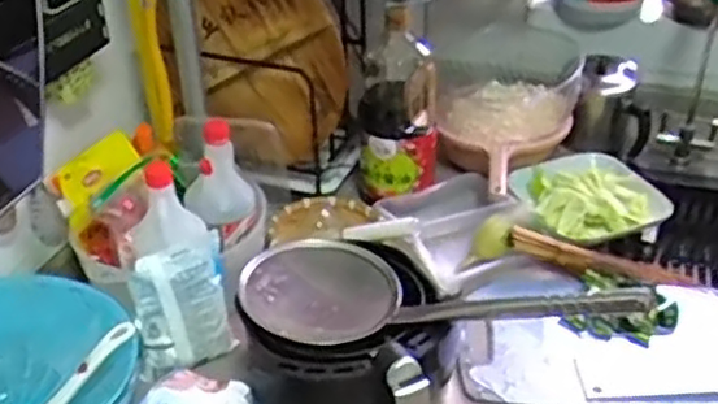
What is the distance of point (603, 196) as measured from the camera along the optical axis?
1.13 m

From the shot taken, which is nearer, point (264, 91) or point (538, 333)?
point (538, 333)

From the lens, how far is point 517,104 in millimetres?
1240

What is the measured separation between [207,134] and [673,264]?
0.72 meters

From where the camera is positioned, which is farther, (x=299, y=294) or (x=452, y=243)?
(x=452, y=243)

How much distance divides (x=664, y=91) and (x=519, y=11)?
0.30 m

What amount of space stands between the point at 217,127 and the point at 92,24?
0.18 meters

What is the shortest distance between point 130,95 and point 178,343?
1.216 ft

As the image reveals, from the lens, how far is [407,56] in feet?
3.63

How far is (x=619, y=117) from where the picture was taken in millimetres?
1267

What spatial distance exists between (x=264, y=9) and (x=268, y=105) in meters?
0.13

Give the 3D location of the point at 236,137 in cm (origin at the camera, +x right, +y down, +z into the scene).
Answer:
(-16.2, -8.6, 109.1)

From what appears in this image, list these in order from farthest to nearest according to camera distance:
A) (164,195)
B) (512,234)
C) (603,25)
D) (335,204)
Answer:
1. (603,25)
2. (335,204)
3. (512,234)
4. (164,195)

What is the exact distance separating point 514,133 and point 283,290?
47.7 cm

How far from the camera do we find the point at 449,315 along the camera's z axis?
31.97 inches

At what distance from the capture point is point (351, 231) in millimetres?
1064

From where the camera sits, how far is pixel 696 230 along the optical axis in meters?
1.25

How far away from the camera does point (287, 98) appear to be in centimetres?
110.7

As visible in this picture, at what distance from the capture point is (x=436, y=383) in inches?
35.85

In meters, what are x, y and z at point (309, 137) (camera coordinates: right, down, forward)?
(-0.068, -0.090, 1.135)

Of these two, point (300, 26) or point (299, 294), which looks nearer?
point (299, 294)

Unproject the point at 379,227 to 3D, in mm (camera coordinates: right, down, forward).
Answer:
(27, 34, 1067)

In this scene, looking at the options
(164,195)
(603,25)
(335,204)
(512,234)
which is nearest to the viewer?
(164,195)
